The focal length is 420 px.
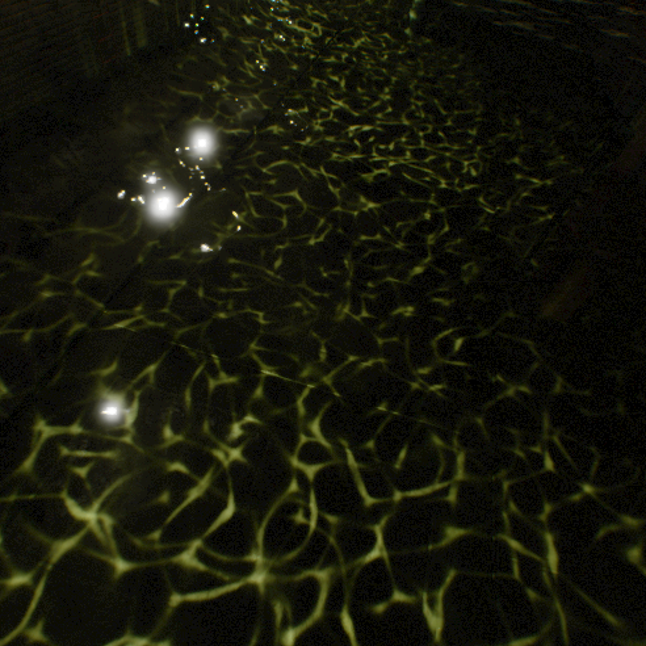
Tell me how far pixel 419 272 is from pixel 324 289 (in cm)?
168

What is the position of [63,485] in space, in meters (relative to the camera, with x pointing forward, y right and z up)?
(3.99, -2.52, -1.58)

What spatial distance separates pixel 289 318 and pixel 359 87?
830 centimetres

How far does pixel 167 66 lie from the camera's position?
8610 mm

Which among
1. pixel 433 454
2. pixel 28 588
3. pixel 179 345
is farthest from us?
pixel 179 345

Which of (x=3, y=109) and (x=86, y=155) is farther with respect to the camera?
(x=86, y=155)

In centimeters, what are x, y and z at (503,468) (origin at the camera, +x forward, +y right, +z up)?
(460, 199, -161)

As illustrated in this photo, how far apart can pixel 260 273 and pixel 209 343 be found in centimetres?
162

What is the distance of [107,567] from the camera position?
3.67 metres

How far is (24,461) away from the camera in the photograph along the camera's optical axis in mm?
3977

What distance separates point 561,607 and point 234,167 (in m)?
7.79

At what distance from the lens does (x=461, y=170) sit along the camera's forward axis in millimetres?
9257

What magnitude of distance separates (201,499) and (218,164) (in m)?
5.79

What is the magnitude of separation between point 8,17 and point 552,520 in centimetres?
885

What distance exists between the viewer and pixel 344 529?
419 cm

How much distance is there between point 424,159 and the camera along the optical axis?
9.51 metres

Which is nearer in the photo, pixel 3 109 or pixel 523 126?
pixel 3 109

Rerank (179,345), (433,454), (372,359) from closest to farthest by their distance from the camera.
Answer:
(433,454), (179,345), (372,359)

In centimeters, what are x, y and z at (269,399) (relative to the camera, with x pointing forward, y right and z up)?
(482, -62, -90)

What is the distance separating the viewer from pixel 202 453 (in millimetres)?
4451

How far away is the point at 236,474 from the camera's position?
172 inches

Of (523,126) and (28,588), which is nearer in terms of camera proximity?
(28,588)

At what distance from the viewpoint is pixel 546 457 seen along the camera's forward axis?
4.72m
